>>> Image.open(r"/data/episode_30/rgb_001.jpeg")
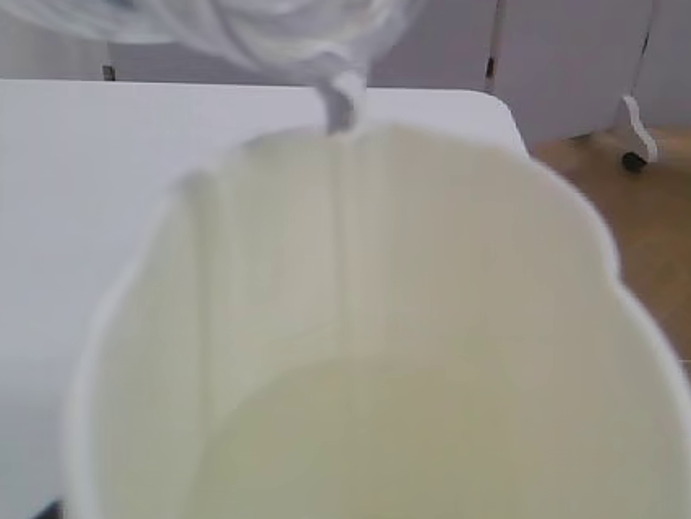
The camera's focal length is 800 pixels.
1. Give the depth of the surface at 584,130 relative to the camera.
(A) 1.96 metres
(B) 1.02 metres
(A) 1.96 metres
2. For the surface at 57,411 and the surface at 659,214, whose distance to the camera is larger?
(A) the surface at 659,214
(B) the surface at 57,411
(A) the surface at 659,214
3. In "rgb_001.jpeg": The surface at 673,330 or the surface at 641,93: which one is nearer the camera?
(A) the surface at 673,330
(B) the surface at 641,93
(A) the surface at 673,330
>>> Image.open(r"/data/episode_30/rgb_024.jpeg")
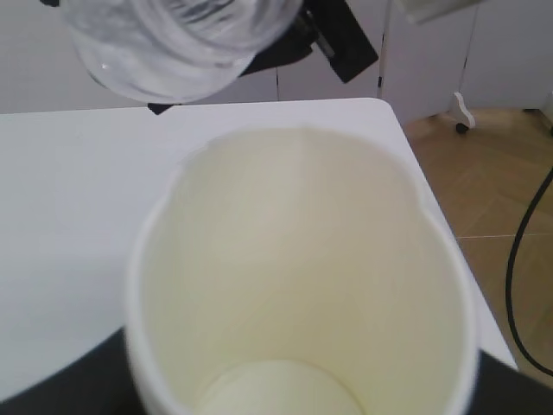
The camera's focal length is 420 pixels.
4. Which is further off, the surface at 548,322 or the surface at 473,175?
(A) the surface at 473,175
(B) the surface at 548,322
(A) the surface at 473,175
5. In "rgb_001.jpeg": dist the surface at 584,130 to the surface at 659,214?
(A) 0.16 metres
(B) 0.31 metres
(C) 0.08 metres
(B) 0.31 metres
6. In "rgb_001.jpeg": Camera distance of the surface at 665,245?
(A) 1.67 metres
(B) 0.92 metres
(A) 1.67 metres
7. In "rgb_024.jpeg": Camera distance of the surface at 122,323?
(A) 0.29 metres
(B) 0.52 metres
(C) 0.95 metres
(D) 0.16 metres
(A) 0.29 metres
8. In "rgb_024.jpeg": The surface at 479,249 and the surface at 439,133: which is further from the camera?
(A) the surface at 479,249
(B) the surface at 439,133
(B) the surface at 439,133
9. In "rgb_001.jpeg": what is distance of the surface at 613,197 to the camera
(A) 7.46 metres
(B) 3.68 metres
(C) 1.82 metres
(C) 1.82 metres
